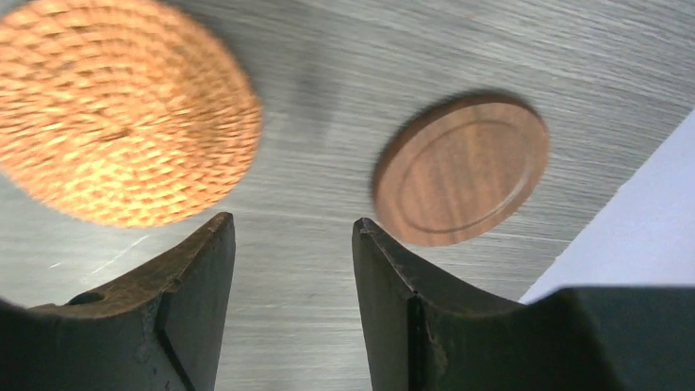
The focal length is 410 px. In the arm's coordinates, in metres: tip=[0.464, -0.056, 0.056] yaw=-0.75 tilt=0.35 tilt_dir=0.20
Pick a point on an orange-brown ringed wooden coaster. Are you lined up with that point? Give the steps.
Orange-brown ringed wooden coaster: pixel (459, 171)
Where the gripper would land: (275, 165)
Gap right in the picture ≈ 0.087 m
Gap up in the picture ≈ -0.010 m
Picture right, in the arm's axes = (cos(yaw), sin(yaw)) = (cos(-0.75), sin(-0.75)) = (0.732, -0.682)
Picture up, in the arm's axes = (-sin(yaw), cos(yaw)) = (0.682, 0.732)
Move = gap right · picture right + gap up · picture up = 0.087 · (0.732, -0.682) + (-0.010) · (0.682, 0.732) = (0.057, -0.067) m
New position = tip + move = (0.464, -0.056) + (0.057, -0.067) = (0.521, -0.123) m
Distance to move = √(0.057² + (-0.067)²) = 0.088 m
Lined up (within 0.02 m)? 0.088 ≥ 0.02, so no
